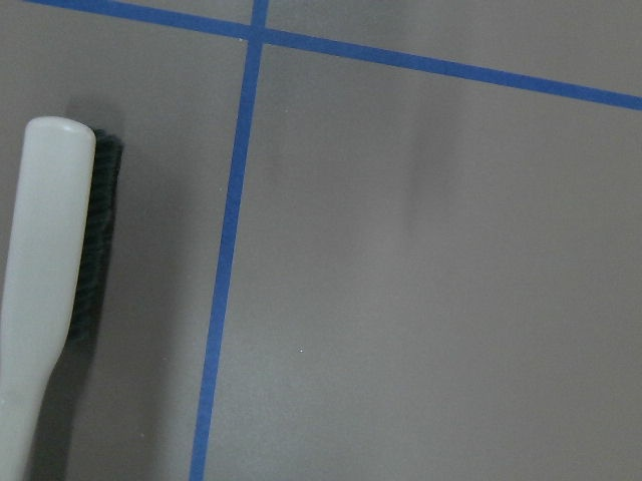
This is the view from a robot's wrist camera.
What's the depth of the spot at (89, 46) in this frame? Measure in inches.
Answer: 12
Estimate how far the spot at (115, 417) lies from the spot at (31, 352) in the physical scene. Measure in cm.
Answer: 9
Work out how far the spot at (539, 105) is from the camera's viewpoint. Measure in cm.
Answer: 34
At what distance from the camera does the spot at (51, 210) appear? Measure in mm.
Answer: 259
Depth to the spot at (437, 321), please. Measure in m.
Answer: 0.34
